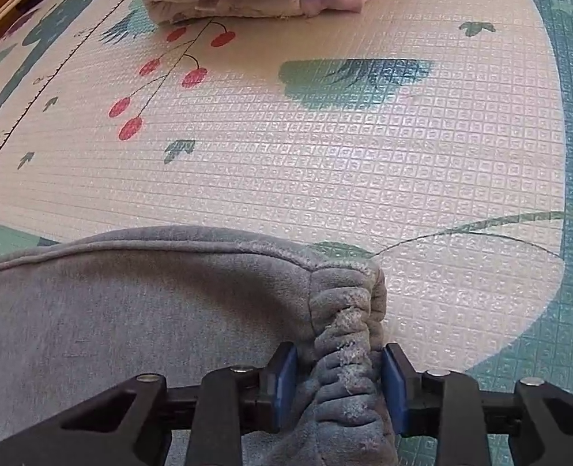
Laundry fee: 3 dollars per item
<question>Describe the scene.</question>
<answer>A piece of grey fabric with a thick, bunched seam lies on a pale, textured surface printed with red berries and green leaf shapes. Dark gripper fingers reach in from the bottom edge around the seam. Part of a pinkish, folded item shows at the top.</answer>
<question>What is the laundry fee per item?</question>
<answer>3 dollars</answer>
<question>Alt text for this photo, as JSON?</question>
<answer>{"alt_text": "Black gripper fingers at the seam of a grey cloth on a pale surface with a berry and leaf print"}</answer>
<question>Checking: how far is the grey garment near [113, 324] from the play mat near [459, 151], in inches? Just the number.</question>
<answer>7.4</answer>
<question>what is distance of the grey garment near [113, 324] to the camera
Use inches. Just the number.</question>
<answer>7.1</answer>
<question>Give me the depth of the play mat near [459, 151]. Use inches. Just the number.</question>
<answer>8.1</answer>
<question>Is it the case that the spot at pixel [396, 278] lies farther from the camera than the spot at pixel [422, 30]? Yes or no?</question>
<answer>No</answer>
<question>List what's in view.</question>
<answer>grey fabric, dark gripper fingers, printed pale surface, pinkish folded item</answer>
